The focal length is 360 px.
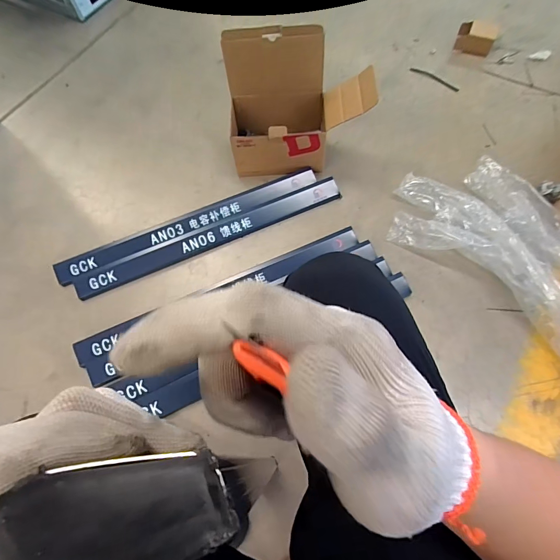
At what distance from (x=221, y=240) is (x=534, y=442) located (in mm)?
940

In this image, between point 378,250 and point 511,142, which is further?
point 511,142

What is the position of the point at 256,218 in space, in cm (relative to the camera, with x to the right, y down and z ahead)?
(-7.0, -18.6, 108.5)

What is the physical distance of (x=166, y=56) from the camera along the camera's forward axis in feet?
4.803

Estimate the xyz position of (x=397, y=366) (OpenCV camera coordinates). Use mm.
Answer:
(43, 32, 131)

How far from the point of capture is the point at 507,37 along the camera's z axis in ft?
4.780

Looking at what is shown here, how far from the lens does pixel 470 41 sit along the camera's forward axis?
1.405 meters

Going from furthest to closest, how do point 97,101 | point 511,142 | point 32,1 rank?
1. point 32,1
2. point 97,101
3. point 511,142

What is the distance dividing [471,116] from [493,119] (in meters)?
0.072

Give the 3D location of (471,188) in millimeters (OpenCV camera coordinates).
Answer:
(602, -287, 1130)

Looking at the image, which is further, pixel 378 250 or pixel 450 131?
pixel 450 131

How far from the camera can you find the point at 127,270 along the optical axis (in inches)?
40.36

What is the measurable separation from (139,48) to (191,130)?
0.572 m

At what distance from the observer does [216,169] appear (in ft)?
3.904

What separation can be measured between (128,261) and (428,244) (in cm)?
85.9

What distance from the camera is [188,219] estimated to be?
3.577 ft

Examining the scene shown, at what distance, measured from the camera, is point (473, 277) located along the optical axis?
1.025m

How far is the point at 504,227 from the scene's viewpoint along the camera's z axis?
3.382ft

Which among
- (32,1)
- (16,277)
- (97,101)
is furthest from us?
(32,1)

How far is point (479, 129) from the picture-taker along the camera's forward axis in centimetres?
122.9

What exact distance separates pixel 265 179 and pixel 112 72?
85.6 centimetres

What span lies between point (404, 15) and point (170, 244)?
1.382 m
